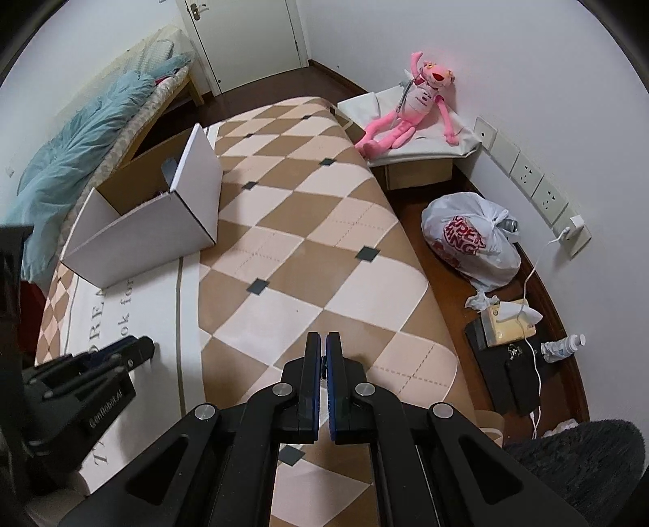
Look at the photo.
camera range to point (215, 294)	7.2 inches.
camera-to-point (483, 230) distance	18.0 inches.
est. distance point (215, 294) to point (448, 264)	24.6 inches.
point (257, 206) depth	8.7 inches.
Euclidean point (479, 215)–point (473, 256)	4.5 inches.
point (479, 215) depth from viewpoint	20.2 inches.
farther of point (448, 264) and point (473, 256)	Point (448, 264).
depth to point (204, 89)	64.2 inches.
